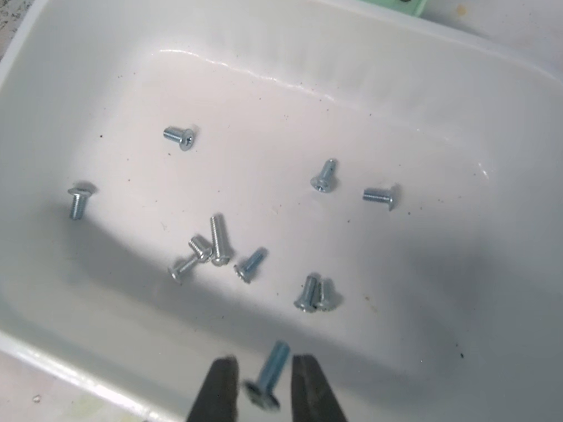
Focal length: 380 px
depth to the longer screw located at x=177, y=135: 21.3 cm
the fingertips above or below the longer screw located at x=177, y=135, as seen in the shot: below
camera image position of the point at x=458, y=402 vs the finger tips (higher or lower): lower
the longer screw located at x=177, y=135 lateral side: left
